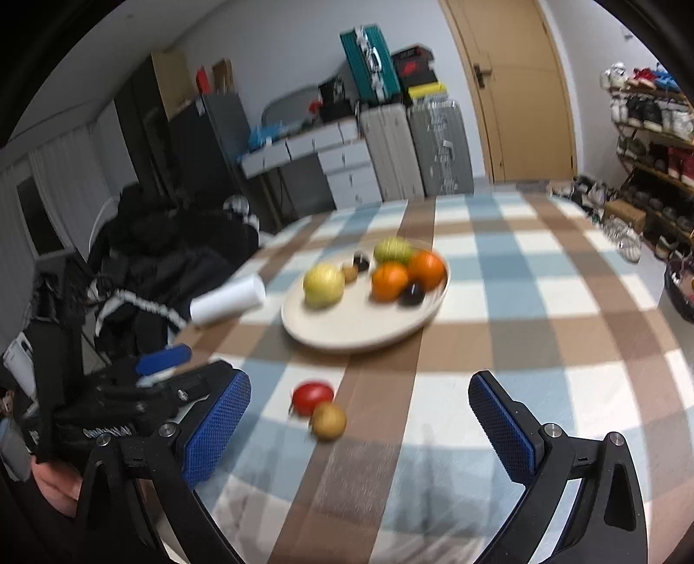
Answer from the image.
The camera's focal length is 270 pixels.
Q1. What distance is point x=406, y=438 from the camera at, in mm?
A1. about 171 mm

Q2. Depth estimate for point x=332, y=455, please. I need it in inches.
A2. about 6.8 in

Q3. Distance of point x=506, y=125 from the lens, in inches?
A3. about 61.8 in

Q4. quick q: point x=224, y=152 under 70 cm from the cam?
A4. no

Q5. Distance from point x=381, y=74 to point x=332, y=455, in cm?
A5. about 189.3 cm

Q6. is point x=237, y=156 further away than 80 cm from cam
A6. yes

